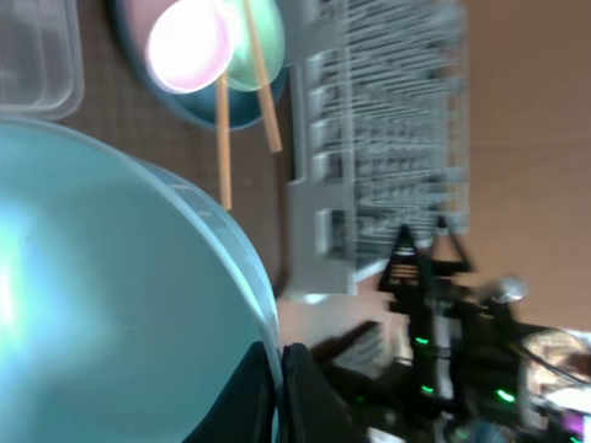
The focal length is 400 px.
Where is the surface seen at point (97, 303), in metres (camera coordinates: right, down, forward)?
(-0.068, 0.028, 0.134)

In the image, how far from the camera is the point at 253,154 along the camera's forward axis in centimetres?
49.3

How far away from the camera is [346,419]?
0.061 meters

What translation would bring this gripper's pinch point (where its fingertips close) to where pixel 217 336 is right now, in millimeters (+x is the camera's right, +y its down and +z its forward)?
(-20, 3, 33)

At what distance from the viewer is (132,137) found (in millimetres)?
364

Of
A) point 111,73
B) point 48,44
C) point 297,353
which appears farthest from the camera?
point 111,73

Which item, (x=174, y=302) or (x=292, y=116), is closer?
(x=174, y=302)

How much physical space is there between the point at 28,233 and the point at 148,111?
11.06 inches

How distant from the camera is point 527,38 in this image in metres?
0.860

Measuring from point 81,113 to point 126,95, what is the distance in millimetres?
47

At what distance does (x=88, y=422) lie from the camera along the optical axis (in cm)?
13.5

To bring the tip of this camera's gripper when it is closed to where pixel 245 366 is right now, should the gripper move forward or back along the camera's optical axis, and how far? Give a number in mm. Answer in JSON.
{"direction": "back", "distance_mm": 17}

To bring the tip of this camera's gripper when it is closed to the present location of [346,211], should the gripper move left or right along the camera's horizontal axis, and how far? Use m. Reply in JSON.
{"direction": "right", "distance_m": 0.068}

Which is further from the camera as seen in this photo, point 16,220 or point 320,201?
point 320,201

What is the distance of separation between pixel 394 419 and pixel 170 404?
0.443 metres

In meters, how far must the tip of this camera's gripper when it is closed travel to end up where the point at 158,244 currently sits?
0.055

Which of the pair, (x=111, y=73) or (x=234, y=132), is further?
(x=234, y=132)

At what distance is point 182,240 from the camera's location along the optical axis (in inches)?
4.81

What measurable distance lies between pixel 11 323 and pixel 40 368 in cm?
1.9

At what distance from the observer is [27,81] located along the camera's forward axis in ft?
0.959

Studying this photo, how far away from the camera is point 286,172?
52.6 cm

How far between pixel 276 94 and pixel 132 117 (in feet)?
0.544

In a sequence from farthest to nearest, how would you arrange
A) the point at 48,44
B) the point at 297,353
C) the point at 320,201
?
the point at 320,201 → the point at 48,44 → the point at 297,353

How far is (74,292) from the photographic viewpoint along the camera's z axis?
0.133m

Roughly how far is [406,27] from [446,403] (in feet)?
1.879

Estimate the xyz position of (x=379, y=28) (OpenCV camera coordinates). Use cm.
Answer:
(12.4, -28.5, 59.5)

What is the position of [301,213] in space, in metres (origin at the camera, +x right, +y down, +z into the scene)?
(0.007, -0.011, 0.528)
